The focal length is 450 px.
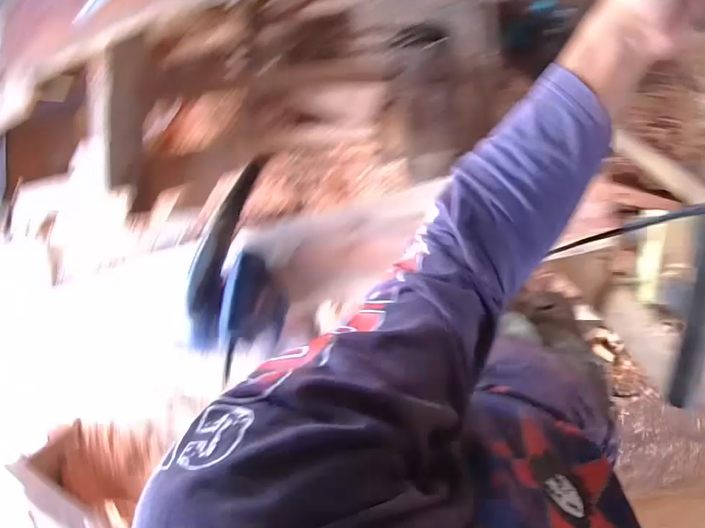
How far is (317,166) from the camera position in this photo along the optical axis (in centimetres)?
144.6

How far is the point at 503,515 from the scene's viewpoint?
7.72 inches

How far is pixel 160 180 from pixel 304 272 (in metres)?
1.02

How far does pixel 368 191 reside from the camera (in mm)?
1424

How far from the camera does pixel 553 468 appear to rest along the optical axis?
33.2 cm

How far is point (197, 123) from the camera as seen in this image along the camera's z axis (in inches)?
54.82

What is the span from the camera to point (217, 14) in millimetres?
1230

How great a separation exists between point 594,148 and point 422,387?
0.21 meters

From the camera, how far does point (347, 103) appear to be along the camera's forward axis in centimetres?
110.8

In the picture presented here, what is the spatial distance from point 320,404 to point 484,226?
0.18 metres

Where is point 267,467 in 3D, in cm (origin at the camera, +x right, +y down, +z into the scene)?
(-3.6, 7.8, 15.8)

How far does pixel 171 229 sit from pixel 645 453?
5.649 ft

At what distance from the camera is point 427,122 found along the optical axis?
922 mm

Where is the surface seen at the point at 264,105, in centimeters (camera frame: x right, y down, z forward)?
(-28.0, -46.5, 125.8)

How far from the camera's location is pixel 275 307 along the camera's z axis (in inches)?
29.09

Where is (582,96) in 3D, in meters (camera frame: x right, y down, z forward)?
(0.159, -0.121, 0.268)
